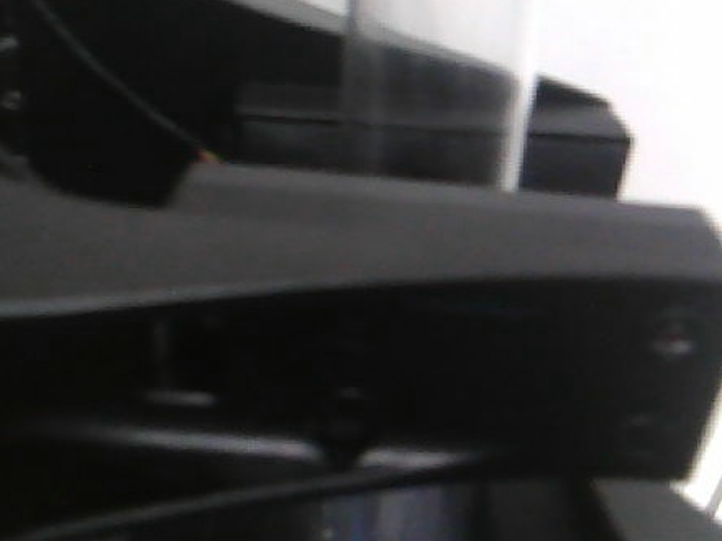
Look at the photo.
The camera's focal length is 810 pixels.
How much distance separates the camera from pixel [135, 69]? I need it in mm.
126

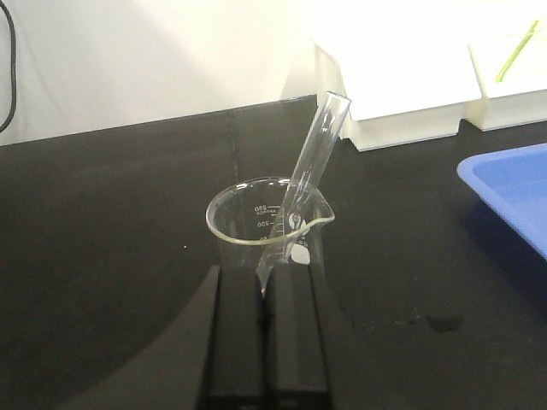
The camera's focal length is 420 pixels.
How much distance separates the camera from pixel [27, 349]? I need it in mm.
327

